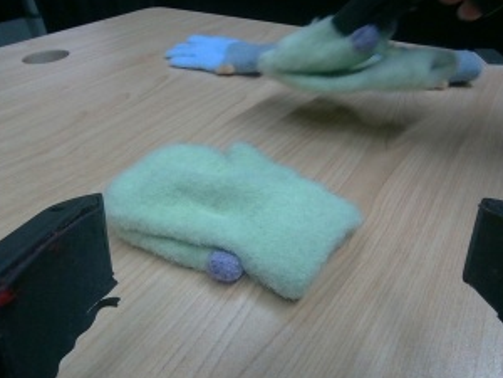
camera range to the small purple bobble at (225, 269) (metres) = 0.15
